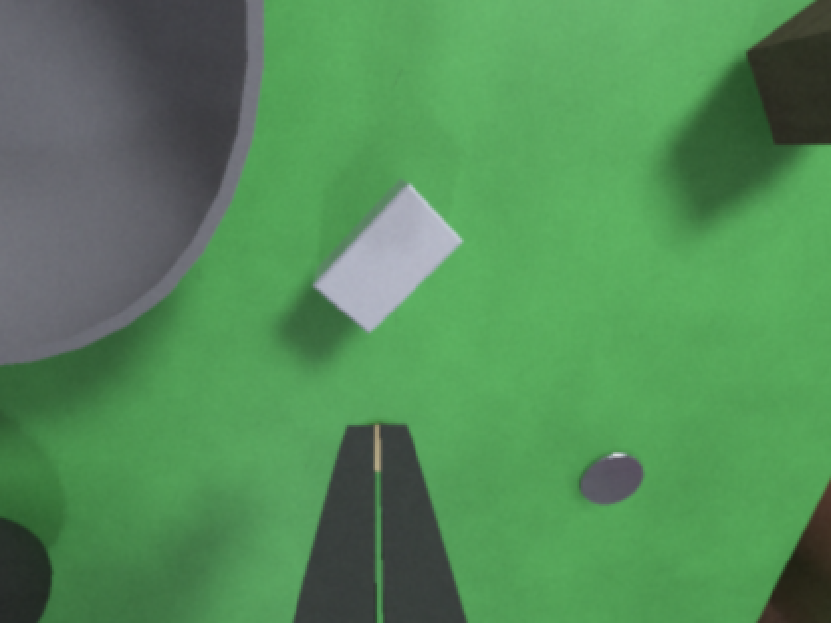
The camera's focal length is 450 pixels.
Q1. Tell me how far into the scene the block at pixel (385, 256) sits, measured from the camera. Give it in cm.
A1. Approximately 12.1 cm.

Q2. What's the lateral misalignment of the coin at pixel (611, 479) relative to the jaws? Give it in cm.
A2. Right by 9.7 cm.

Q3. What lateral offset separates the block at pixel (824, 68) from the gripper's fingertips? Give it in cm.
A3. Right by 10.8 cm.

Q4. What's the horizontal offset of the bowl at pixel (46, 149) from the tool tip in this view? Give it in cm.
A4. Left by 9.0 cm.

